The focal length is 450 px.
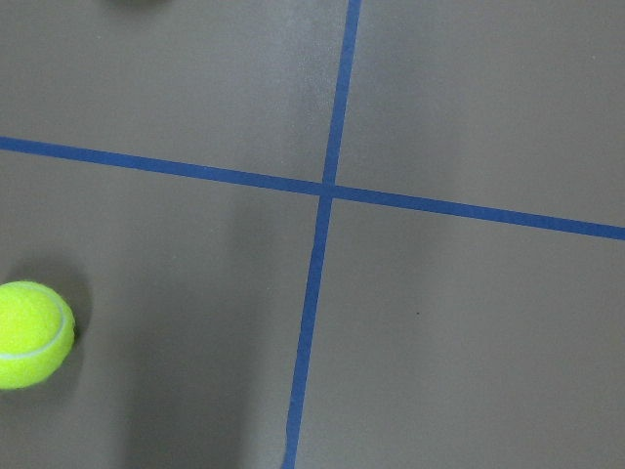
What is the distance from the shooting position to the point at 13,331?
0.273 metres

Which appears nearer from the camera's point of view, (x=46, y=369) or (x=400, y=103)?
(x=46, y=369)

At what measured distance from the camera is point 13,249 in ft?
1.115

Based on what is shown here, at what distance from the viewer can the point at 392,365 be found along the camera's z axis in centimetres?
34.1

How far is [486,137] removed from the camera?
0.362 m

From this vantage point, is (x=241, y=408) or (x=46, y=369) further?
(x=241, y=408)

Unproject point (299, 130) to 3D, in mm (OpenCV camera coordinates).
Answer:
(-11, -81, 358)

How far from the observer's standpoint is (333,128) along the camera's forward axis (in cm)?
35.9

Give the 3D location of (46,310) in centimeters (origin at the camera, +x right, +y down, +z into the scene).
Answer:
(-17.1, 5.0, 28.9)

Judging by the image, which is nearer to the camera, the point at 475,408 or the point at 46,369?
the point at 46,369

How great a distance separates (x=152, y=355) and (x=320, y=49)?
27.2 cm

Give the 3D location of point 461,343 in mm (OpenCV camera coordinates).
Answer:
(114, 85, 345)

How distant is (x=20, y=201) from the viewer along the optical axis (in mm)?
344

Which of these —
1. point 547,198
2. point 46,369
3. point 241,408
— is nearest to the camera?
point 46,369

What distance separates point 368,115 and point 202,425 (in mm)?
268

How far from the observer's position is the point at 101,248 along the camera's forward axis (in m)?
0.343

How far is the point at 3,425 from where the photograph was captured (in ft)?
1.067

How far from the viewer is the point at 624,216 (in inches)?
14.13

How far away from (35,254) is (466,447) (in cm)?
35.5

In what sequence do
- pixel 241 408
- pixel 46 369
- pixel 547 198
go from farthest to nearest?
pixel 547 198
pixel 241 408
pixel 46 369

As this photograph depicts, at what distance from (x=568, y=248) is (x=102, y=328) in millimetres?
365

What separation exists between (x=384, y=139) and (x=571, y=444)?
27.3 centimetres

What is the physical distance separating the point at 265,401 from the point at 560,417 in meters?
0.224
